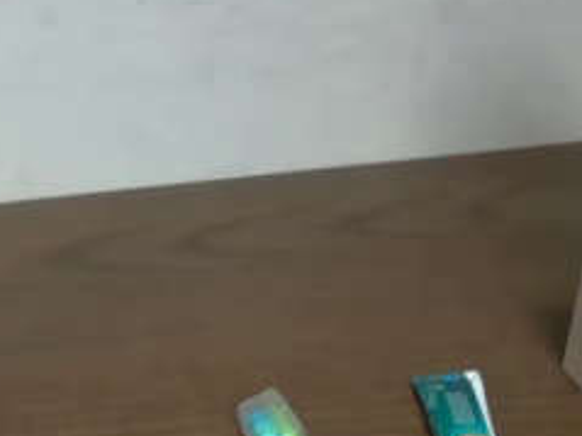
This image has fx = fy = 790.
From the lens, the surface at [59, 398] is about 39.0 centimeters away.
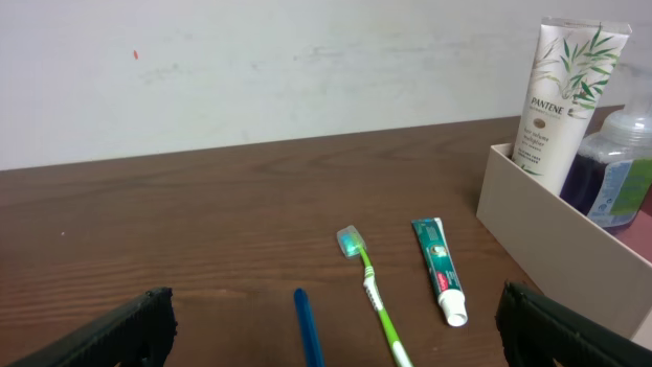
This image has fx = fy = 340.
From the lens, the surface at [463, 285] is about 31.5 centimeters away.
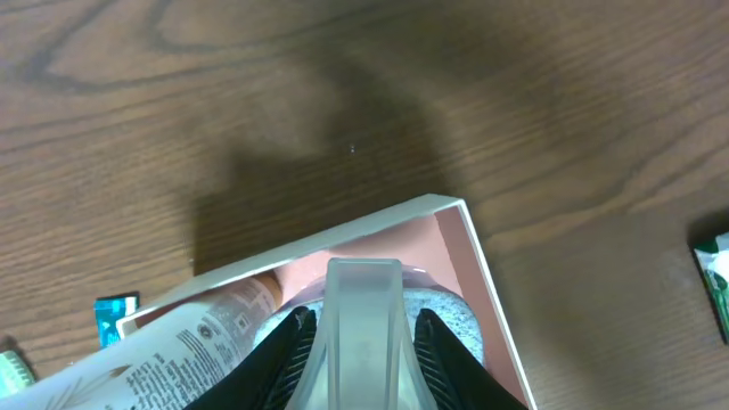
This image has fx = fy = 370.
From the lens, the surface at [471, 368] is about 6.3 centimeters away.
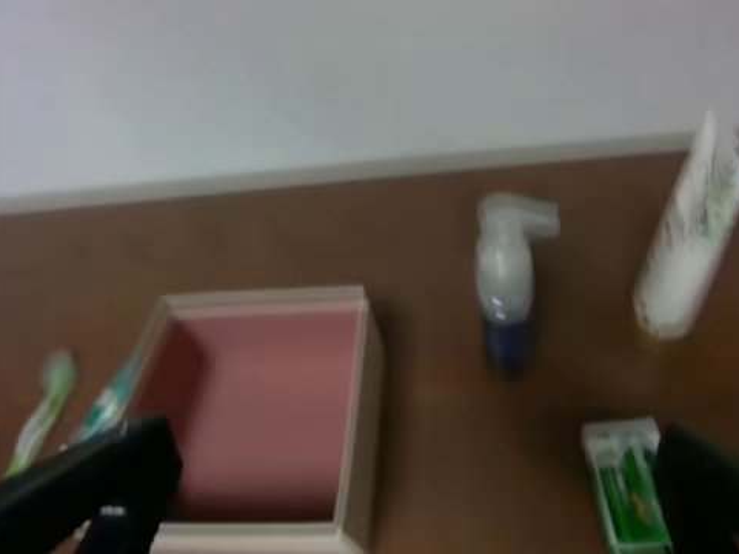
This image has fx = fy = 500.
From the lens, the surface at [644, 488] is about 34.1 centimeters away.
